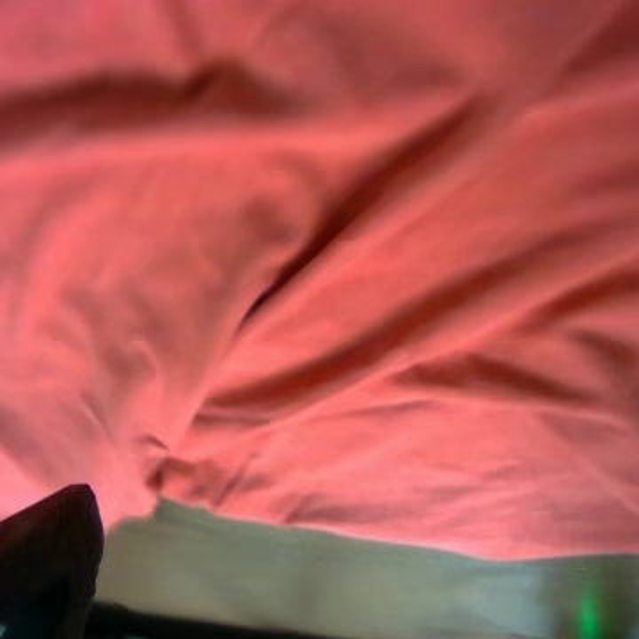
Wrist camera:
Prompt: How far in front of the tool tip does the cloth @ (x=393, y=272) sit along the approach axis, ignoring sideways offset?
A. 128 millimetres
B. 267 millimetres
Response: A

